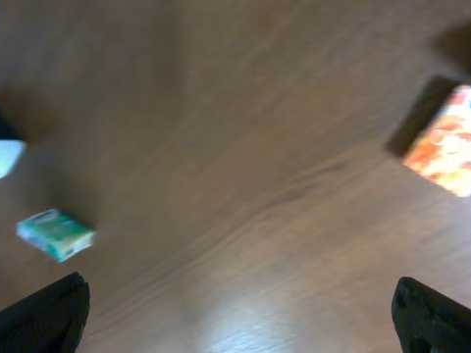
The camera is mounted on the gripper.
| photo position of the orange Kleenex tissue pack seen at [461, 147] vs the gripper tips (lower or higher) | higher |
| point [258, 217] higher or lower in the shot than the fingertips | higher |
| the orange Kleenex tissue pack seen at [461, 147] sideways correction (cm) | 17.1 to the right |
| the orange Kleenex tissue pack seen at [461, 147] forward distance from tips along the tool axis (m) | 0.160 |
